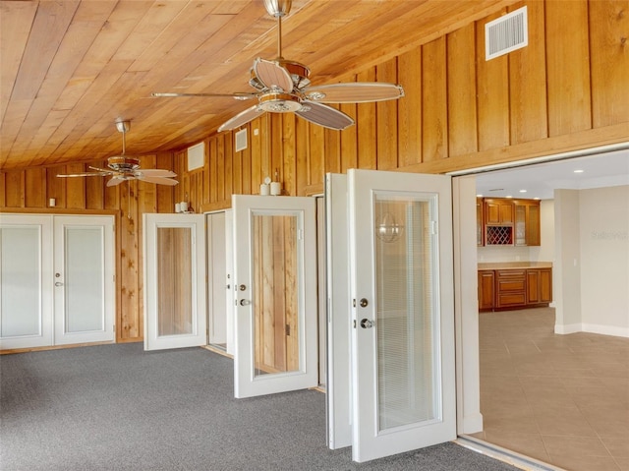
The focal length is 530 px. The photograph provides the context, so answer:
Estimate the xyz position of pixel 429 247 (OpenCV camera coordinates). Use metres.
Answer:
(0.83, 0.08, 3.78)

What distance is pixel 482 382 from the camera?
18.2 feet

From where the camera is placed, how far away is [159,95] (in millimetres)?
2609

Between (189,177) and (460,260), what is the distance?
543cm

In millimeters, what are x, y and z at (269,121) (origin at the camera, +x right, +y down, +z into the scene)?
(-508, -1295, 5984)

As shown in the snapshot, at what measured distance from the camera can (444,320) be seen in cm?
377

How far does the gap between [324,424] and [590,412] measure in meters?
2.31

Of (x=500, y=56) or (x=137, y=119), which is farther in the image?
(x=137, y=119)

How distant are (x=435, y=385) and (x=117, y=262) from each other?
20.2ft

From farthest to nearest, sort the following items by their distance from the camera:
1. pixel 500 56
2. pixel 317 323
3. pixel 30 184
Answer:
1. pixel 30 184
2. pixel 317 323
3. pixel 500 56

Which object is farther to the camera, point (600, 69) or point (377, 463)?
point (377, 463)

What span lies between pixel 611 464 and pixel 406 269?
185 centimetres

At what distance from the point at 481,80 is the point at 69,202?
21.9 feet

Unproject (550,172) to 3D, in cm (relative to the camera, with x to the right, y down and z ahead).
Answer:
(339, -90, 757)

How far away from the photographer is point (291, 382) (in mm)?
5191

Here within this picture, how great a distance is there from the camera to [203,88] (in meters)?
4.51

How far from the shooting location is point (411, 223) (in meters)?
3.79

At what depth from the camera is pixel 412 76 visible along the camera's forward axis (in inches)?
159

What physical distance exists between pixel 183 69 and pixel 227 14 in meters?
1.08

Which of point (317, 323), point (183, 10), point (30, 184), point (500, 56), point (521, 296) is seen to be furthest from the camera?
point (521, 296)

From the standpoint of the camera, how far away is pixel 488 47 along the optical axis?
3471mm

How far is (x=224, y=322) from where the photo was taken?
7.80 m

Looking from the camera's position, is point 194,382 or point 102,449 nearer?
point 102,449
